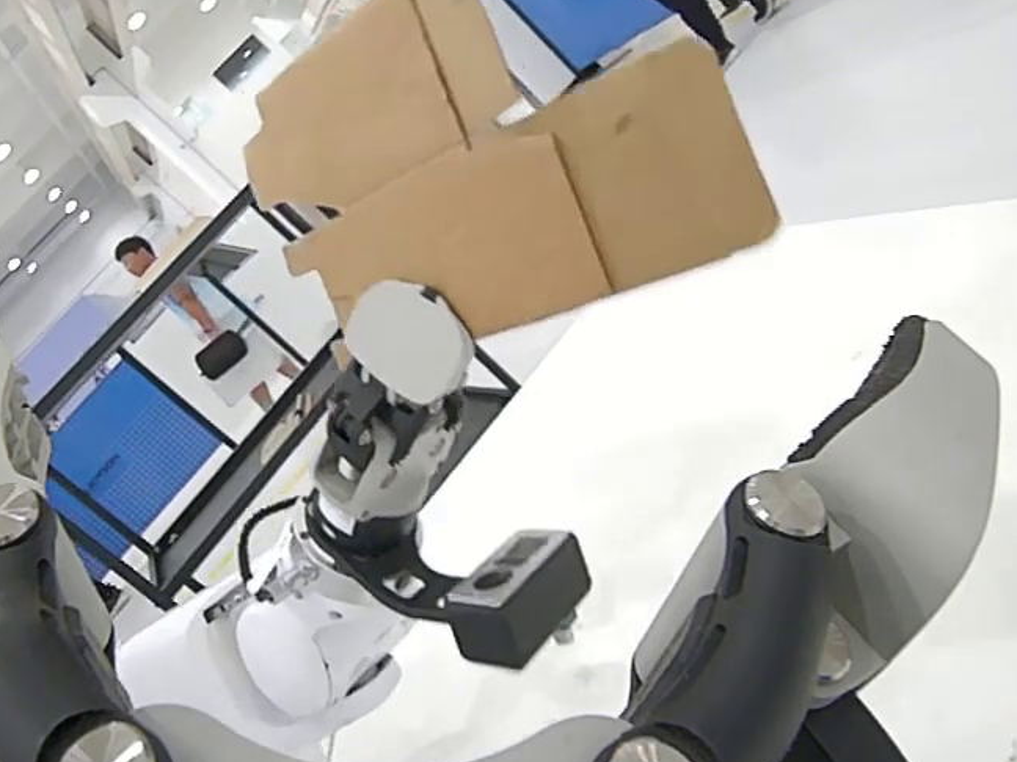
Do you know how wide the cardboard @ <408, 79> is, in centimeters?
7.2cm

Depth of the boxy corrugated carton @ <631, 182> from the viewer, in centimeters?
27.0cm

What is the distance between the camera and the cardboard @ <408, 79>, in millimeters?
316mm

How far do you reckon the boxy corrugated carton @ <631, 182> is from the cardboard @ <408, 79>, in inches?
4.1in

